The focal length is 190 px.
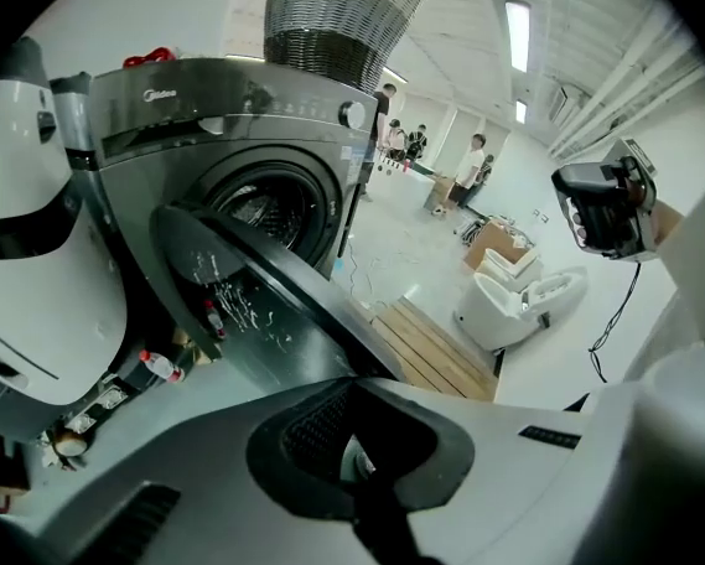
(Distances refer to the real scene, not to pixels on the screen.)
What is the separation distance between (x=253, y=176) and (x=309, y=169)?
13.4 cm

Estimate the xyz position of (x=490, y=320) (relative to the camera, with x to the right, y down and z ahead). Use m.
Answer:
(1.075, 0.291, 1.262)

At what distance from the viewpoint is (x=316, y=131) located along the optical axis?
327 millimetres

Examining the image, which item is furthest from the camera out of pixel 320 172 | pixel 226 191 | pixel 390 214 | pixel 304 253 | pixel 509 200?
pixel 509 200

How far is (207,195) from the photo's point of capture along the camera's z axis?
0.264m

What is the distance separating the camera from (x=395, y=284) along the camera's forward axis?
1.617 m

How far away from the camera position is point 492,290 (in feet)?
4.522

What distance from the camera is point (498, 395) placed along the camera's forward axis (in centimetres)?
92.3

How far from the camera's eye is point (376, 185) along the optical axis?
10.243ft

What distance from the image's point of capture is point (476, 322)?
1.362 meters

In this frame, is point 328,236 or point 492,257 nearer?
point 328,236

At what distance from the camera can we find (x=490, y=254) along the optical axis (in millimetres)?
1834

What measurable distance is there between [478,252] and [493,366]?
1505 mm

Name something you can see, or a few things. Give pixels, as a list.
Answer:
- door [278, 299]

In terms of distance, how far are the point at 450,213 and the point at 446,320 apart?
121.01 inches

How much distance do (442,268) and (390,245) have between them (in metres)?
0.660

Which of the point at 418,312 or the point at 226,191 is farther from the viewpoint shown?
the point at 418,312

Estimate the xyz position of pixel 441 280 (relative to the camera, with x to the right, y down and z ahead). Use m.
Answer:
(0.934, -0.022, 1.858)
